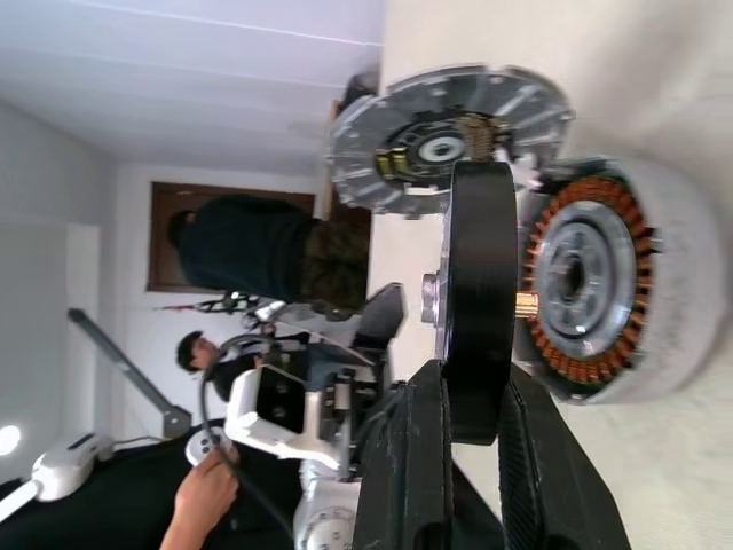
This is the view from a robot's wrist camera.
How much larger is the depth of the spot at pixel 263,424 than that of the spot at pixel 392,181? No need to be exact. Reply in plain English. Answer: 6 centimeters behind.
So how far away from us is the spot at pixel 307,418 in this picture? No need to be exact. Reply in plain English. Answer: Somewhere near 23 centimeters.
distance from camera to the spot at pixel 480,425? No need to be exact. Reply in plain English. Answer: It's 9 centimeters away.
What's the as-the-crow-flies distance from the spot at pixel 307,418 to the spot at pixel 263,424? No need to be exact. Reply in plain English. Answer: My estimate is 2 centimeters.
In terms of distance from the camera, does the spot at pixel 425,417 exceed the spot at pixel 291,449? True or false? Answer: False
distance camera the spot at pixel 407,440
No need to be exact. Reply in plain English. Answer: Roughly 7 centimeters from the viewpoint.
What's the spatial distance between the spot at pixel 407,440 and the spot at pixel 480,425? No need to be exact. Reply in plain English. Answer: My estimate is 2 centimeters.
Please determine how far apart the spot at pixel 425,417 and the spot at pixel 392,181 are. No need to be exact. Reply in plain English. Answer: It's about 10 centimeters.
